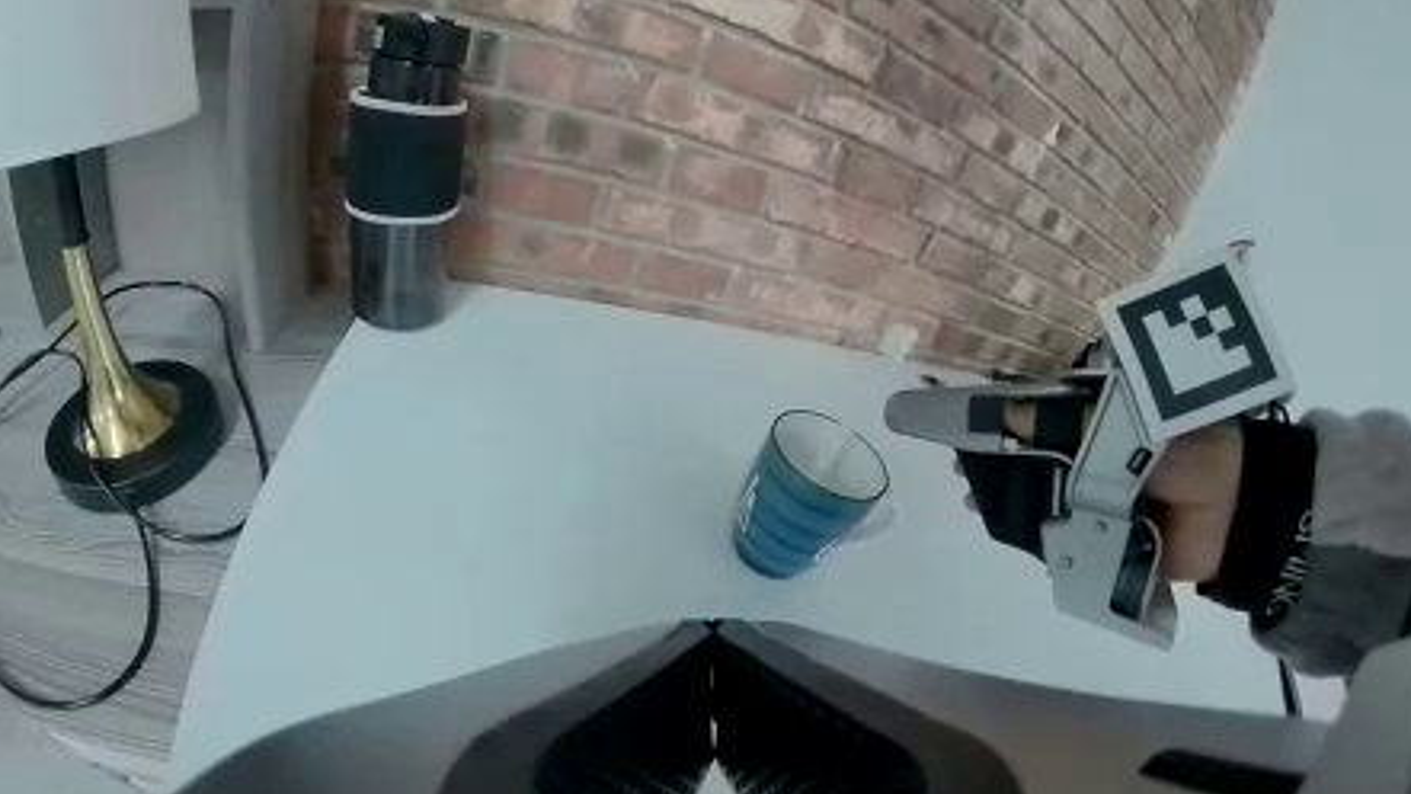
### From this photo, how wide is the blue striped cup? (Unit: centimetres) Answer in JSON.
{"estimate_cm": 7.0}

### What's the depth to the blue striped cup? (Unit: centimetres) Answer in JSON.
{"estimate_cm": 25.1}

### What distance separates the blue striped cup at (x=804, y=497) from the dark cylinder at (x=404, y=174)? (Unit: centimetres) Answer in JSON.
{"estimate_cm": 34.6}

### What depth does the camera see the dark cylinder at? (Unit: centimetres) Answer in JSON.
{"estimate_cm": 29.6}

### how long is the blue striped cup
(Unit: centimetres) Answer in JSON.
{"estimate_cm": 10.6}

